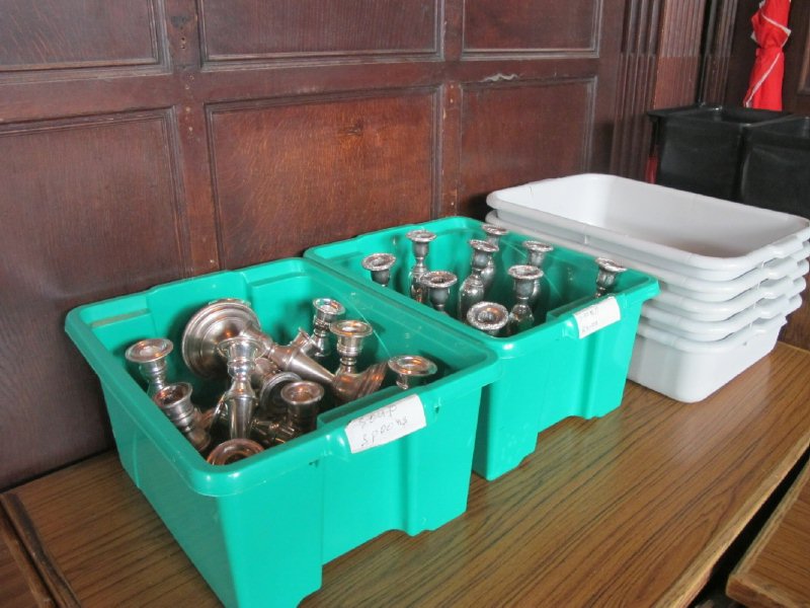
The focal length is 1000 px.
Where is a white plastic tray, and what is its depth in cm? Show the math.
Pixel: (697, 359)
Edges: (628, 373), (776, 343)
Size in pixels = sqrt((776 - 628)^2 + (373 - 343)^2) = 151 px
Physical size: about 21.4 cm
Depth = focal length * physical size / size in pixels = 1000 * 21.4 / 151 = 141.7 cm
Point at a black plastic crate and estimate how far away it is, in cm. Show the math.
Pixel: (705, 147)
Edges: (656, 172), (785, 112)
Size in pixels = sqrt((785 - 656)^2 + (172 - 112)^2) = 142 px
Physical size: about 25.4 cm
Depth = focal length * physical size / size in pixels = 1000 * 25.4 / 142 = 178.9 cm
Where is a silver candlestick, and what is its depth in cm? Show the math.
Pixel: (281, 356)
Edges: (186, 325), (379, 386)
Size in pixels = sqrt((379 - 186)^2 + (386 - 325)^2) = 202 px
Physical size: about 26.2 cm
Depth = focal length * physical size / size in pixels = 1000 * 26.2 / 202 = 129.7 cm
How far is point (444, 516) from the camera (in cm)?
119.1
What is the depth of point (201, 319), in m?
1.30
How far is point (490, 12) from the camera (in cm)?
160.1
